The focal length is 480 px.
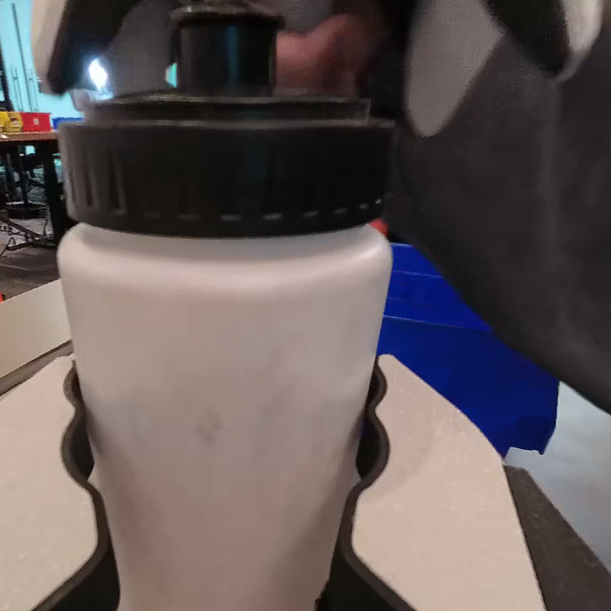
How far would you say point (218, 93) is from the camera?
8.6cm

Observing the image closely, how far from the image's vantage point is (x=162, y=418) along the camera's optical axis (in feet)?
0.273

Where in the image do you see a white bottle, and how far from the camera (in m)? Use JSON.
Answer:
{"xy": [225, 412], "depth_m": 0.083}

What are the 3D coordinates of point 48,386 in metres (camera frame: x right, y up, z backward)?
(-0.059, -0.019, -0.099)

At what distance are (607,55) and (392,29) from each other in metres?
0.078

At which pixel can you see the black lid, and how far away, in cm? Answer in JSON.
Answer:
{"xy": [225, 173], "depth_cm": 7.3}

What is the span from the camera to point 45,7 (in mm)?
100

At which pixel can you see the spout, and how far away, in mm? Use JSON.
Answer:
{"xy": [227, 54], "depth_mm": 86}

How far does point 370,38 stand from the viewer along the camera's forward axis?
19.2cm

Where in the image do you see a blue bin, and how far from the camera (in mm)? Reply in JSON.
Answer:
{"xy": [461, 363], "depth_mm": 303}

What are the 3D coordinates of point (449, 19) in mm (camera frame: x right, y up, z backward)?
(34, 69, -147)

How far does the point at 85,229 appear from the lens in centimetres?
8.4

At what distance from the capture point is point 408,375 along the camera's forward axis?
12.0 centimetres

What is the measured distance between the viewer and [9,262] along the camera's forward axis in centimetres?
303.2

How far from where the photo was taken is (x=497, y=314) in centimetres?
22.4

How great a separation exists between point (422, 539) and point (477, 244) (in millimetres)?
163
